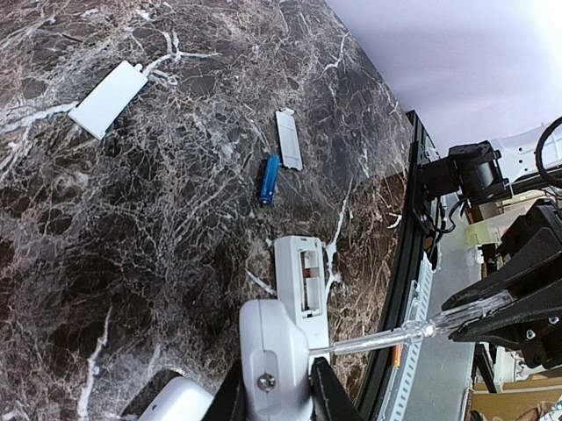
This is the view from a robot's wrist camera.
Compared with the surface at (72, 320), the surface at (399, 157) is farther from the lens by 335 mm.
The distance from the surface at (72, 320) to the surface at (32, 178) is 78 mm.
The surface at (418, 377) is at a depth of 348 mm.
